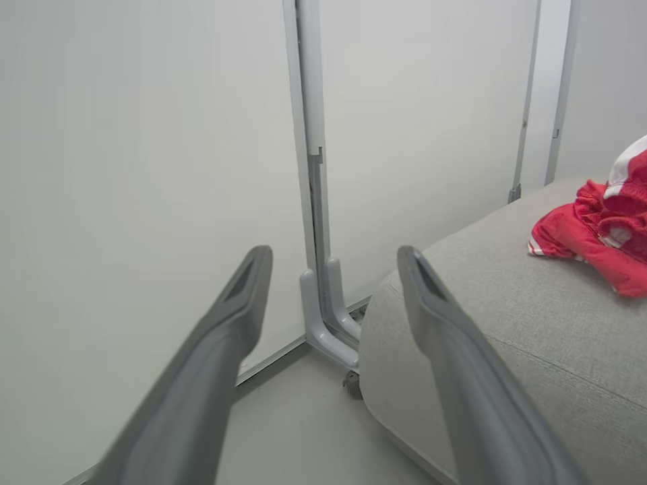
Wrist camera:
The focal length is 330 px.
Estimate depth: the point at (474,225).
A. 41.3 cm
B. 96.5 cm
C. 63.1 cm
C
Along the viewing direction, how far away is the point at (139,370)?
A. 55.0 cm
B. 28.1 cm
A
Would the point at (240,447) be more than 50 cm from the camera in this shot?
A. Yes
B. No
A
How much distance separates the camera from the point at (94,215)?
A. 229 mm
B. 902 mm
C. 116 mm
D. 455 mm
D
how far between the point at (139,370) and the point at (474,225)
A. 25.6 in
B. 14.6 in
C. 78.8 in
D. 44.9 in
A
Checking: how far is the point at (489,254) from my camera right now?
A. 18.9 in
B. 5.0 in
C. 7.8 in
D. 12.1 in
A
